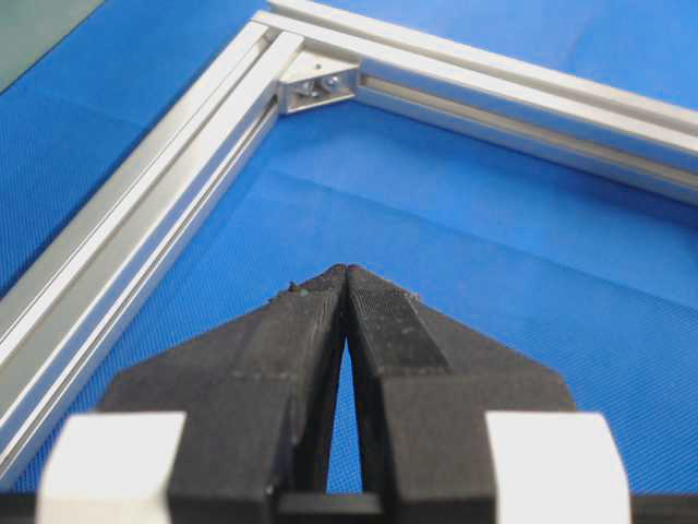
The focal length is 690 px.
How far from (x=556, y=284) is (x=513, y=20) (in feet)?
0.59

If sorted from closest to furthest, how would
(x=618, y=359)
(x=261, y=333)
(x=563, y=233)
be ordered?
1. (x=261, y=333)
2. (x=618, y=359)
3. (x=563, y=233)

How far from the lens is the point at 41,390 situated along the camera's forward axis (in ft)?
0.68

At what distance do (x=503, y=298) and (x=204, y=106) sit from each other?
0.468ft

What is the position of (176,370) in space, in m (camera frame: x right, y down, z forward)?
(-0.018, 0.013, 0.079)

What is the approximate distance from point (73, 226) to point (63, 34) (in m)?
0.15

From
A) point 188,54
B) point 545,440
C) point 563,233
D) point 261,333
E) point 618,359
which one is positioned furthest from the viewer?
point 188,54

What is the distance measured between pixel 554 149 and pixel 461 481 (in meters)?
0.25

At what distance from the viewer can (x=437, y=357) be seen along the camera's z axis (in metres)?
0.09

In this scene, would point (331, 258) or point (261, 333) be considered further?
point (331, 258)

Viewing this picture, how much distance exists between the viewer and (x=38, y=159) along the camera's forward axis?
286 millimetres

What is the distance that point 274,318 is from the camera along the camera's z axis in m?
0.10

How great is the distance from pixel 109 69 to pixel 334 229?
0.469ft

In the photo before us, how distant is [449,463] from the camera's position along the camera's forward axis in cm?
6.3

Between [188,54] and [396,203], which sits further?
[188,54]

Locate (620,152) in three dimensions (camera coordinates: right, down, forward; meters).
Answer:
(0.118, -0.044, 0.288)

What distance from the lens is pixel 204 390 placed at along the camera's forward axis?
7.4cm

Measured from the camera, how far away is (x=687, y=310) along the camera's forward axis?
0.835 ft

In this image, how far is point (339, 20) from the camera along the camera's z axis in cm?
31.2

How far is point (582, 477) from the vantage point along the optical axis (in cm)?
6.2

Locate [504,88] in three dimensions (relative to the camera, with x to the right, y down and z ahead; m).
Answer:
(0.069, -0.069, 0.284)

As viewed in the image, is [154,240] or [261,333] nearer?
[261,333]

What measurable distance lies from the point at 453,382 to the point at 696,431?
18.8 cm
